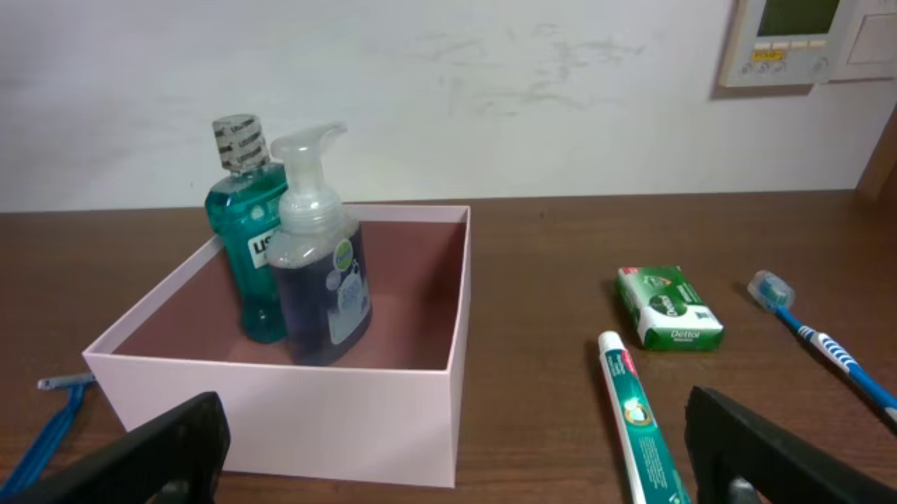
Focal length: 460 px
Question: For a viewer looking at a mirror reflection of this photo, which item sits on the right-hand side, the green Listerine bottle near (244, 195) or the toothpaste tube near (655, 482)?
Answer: the green Listerine bottle

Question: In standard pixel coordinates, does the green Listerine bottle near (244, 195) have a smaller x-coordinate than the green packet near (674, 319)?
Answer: yes

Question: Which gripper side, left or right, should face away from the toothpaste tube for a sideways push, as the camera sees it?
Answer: left

